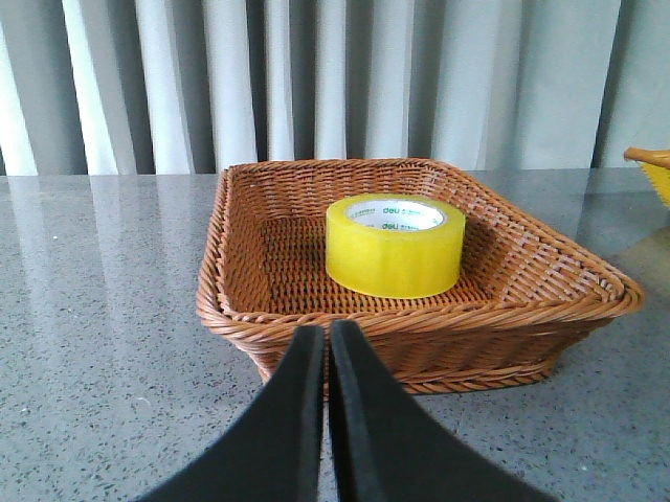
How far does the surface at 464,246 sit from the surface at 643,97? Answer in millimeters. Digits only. 488
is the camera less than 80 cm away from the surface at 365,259 Yes
